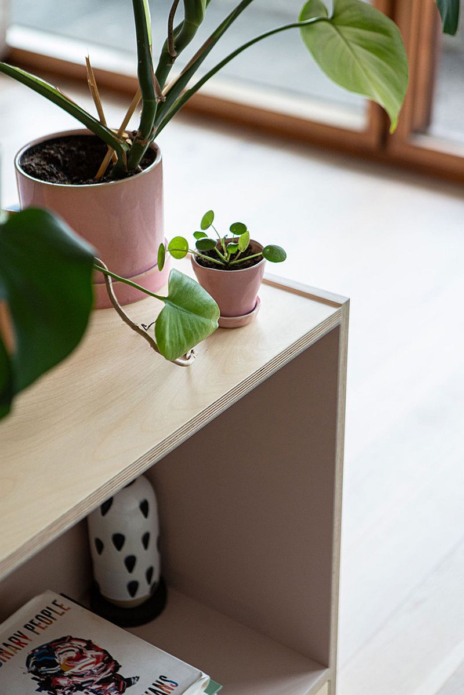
> how far away is the large pink ceramic plant pot at (109, 222) from the camera in this shot
In meters, please. No need to be exact. Leave out the unit.
1.6
> Determine whether the white vase with black triangles is located at a distance greater than 1 m from the camera. Reply YES or NO.
YES
> Say the depth of the pink pot rim at (78, 185). In meters, please. No need to be exact. Leave out the unit.
1.6
> Estimate the distance from the camera to the plant stem at (190, 91). In meters, please. No need to be exact. Leave out the unit.
1.6
> Depth of the surface at (198, 511) minus depth of the pink saucer at (240, 319), in meters? No need to be exact. Leave out the unit.
0.3
> How far back from the lens is the surface at (172, 305), in meters? No need to be exact. Leave out the unit.
1.5
> How far is the plant stem at (190, 91) away from the white vase with black triangles at (126, 556), in meters? No need to be exact. Leave out the unit.
0.7
> The surface at (176, 552) — depth, in meters? No need to be exact. Leave out the unit.
2.1
